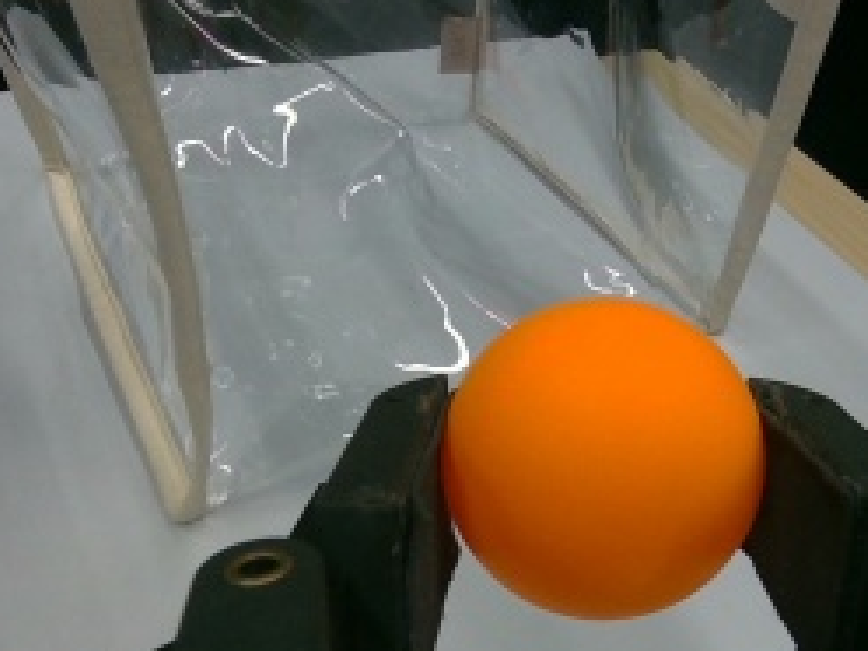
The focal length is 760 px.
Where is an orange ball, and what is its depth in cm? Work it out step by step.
Pixel: (603, 460)
Endpoints: (490, 345), (716, 570)
Span in the image = sqrt((716 - 490)^2 + (570 - 345)^2) = 319 px
True span: about 3.6 cm
Depth = focal length * true span / span in the image = 760 * 3.6 / 319 = 8.6 cm
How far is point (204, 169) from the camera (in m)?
0.356
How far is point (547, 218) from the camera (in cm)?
38.8
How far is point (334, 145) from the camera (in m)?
0.382
